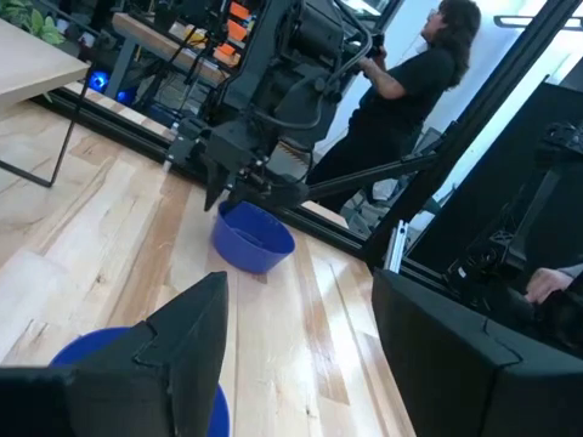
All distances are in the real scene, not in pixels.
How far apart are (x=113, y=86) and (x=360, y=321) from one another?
2088mm

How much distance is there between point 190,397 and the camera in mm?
69

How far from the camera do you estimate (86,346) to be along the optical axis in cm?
25.4

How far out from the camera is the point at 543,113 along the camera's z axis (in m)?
2.70

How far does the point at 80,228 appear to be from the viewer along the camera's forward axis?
41.6cm

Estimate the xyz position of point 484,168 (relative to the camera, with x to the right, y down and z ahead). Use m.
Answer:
(1.417, -0.372, 2.984)

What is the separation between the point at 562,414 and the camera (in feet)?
0.16

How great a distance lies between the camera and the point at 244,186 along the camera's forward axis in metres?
0.48

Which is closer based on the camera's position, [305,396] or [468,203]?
[305,396]

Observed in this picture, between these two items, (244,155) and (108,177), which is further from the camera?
(108,177)

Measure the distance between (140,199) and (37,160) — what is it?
0.440 feet

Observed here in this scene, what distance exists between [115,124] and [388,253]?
54.3cm

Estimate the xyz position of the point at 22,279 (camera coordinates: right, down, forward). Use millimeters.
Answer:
(-231, 53, 322)

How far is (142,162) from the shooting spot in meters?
0.64

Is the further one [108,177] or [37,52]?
[108,177]

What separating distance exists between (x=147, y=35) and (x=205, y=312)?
2136 millimetres

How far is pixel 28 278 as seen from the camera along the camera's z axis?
0.33m

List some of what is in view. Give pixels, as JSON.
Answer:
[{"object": "person", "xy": [412, 73]}]
